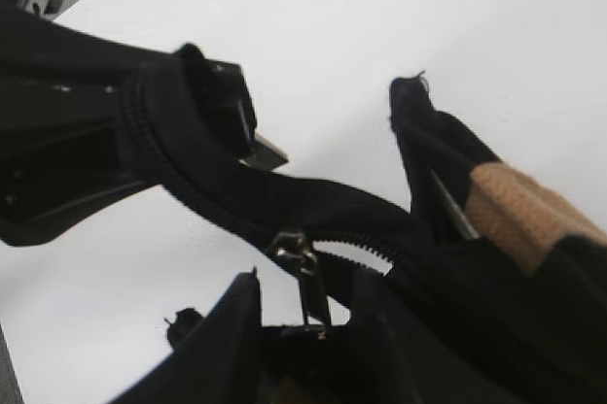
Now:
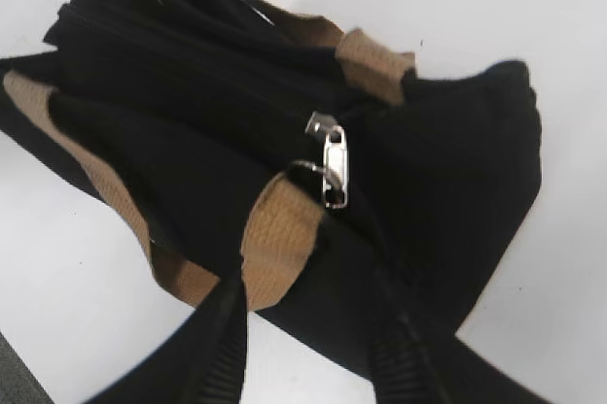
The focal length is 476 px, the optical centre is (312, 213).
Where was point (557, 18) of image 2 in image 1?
out of view
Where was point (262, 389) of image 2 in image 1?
out of view
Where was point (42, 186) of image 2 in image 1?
[161, 318]
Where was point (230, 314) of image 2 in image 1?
on the gripper
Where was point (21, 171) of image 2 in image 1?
[140, 291]
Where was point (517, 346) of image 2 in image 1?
out of view
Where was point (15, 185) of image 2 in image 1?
[129, 308]
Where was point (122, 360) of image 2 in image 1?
out of view
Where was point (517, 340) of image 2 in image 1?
out of view
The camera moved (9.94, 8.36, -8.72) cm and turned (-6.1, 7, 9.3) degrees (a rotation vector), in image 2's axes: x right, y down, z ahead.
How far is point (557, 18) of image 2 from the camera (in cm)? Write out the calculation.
Match in image 1: out of view, so can't triangulate
Estimated depth ~ 34.2 cm
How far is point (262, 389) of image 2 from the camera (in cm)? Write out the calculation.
Match in image 1: out of view, so can't triangulate
Estimated depth ~ 33.7 cm
